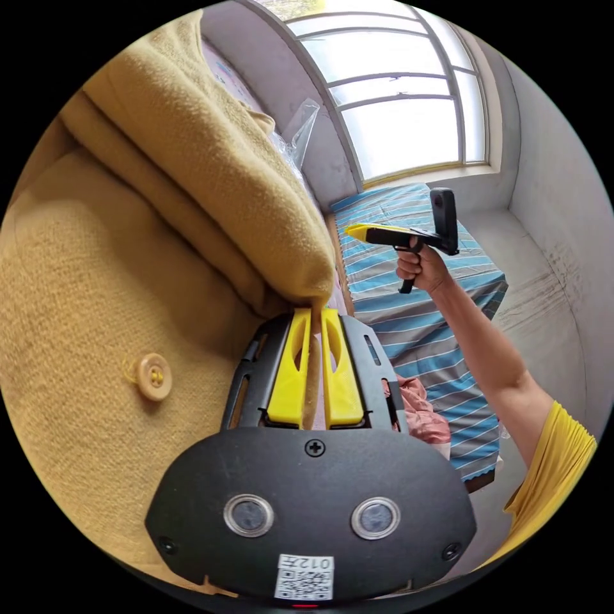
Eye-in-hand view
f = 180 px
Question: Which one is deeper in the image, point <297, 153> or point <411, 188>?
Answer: Point <411, 188>.

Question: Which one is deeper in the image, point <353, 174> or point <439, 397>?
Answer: Point <353, 174>.

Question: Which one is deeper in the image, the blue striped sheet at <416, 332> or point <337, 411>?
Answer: The blue striped sheet at <416, 332>.

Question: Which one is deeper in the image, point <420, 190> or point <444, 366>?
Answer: Point <420, 190>.

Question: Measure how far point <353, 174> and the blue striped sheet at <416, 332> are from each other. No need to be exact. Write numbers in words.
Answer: One thousand six hundred one millimetres.

